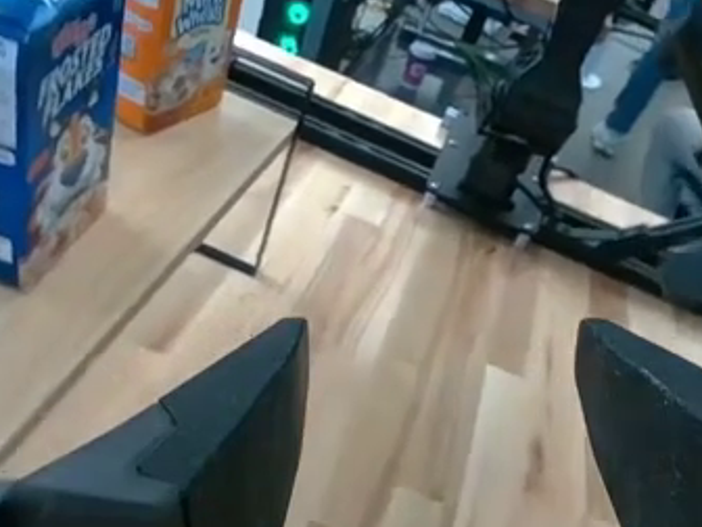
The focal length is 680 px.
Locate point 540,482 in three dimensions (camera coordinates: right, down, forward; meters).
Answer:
(0.138, 0.158, 0.490)

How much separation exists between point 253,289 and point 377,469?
0.577 feet

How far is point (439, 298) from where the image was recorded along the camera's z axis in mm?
611

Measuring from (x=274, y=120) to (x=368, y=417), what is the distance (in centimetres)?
21.9

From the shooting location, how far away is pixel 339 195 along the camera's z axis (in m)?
0.683

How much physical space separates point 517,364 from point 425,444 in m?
0.131

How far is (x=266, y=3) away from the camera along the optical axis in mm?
2234

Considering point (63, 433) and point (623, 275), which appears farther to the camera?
point (623, 275)

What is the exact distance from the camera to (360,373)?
51.8cm

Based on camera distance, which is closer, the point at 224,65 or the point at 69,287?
the point at 69,287

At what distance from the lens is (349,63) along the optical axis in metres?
2.316

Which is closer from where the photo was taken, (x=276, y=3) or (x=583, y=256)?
(x=583, y=256)

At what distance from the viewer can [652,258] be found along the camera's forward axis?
2.394ft

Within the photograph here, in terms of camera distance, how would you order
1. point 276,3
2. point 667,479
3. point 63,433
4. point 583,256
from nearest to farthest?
point 667,479 → point 63,433 → point 583,256 → point 276,3

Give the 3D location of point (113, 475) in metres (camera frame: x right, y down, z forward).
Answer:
(-0.021, 0.018, 0.061)

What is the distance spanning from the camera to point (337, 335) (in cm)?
54.2

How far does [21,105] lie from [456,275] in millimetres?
460

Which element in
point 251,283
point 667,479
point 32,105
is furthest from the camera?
point 251,283

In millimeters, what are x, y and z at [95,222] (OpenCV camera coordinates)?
(-125, -20, 340)

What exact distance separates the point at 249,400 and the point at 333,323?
474 millimetres

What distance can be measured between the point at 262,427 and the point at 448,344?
50.0cm

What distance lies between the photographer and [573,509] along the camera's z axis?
0.481 m

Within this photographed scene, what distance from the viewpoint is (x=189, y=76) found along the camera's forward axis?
0.405 m
